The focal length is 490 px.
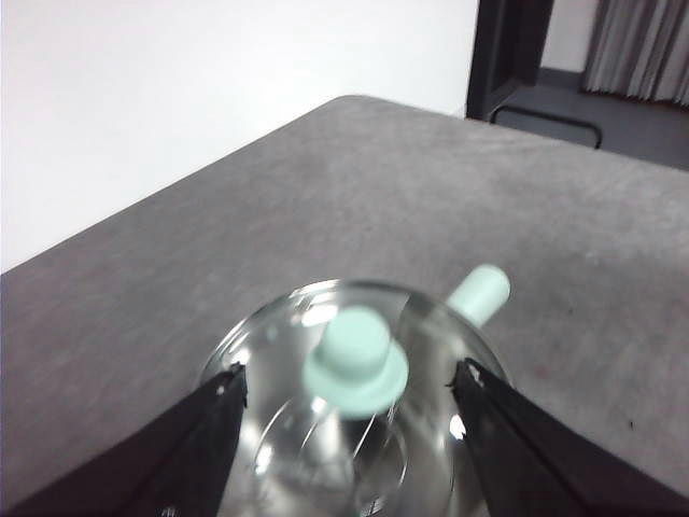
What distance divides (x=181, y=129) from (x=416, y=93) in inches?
25.81

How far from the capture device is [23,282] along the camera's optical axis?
1.710ft

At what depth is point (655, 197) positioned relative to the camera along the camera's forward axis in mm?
644

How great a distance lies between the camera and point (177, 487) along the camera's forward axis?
0.276ft

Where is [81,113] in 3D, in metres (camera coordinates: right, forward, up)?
(-0.301, 0.545, 0.161)

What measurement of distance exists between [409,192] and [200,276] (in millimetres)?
294

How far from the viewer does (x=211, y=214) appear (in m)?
0.616

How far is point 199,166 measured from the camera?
2.319ft

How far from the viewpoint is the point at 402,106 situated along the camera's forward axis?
2.878 feet

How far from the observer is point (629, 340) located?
0.455 m

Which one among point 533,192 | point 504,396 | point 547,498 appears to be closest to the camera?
point 547,498

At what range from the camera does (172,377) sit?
423 millimetres

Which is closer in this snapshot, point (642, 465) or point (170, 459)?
point (170, 459)

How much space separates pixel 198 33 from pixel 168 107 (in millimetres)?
101

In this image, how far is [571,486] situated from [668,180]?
0.743m

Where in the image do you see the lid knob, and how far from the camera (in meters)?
(355,355), 0.222 meters

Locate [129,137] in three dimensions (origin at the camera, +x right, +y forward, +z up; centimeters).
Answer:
(-27.3, 60.3, 14.9)

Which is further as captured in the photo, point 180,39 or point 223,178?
point 223,178
